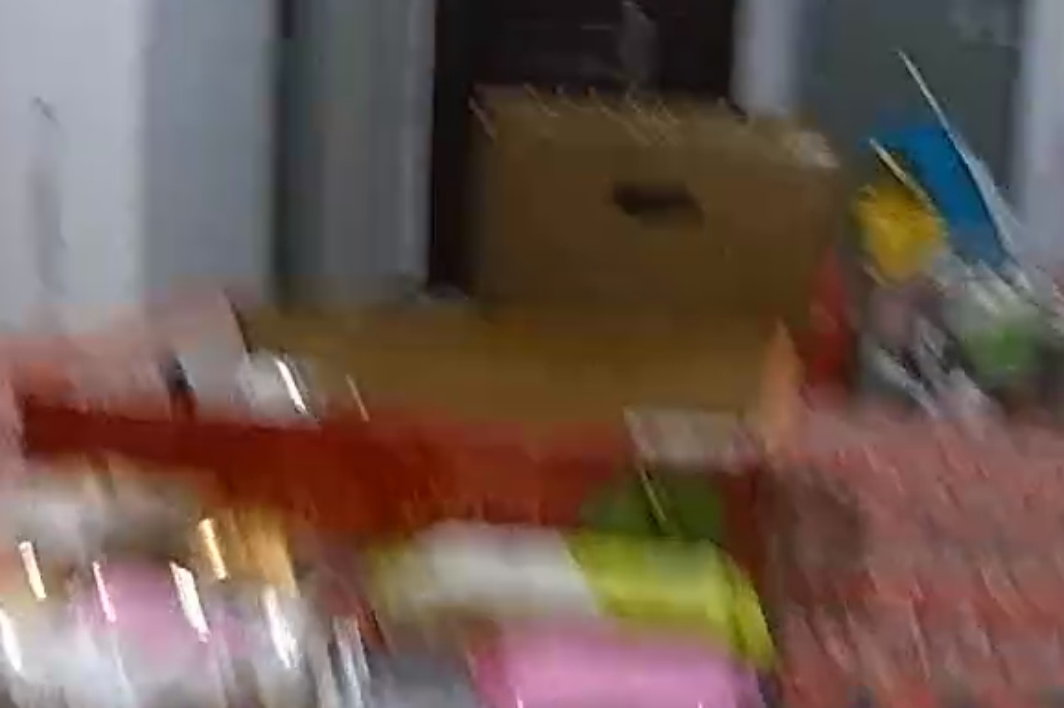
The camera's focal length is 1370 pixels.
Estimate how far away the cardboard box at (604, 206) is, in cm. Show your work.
True span ≈ 39.5 cm
Endpoints: (476, 197), (840, 225)
Span in the image = sqrt((840 - 476)^2 + (225 - 197)^2) = 365 px
Distance = focal length * true span / span in the image = 1370 * 39.5 / 365 = 148.3 cm
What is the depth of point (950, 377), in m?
2.300
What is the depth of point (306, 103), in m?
4.063
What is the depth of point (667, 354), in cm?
74.3
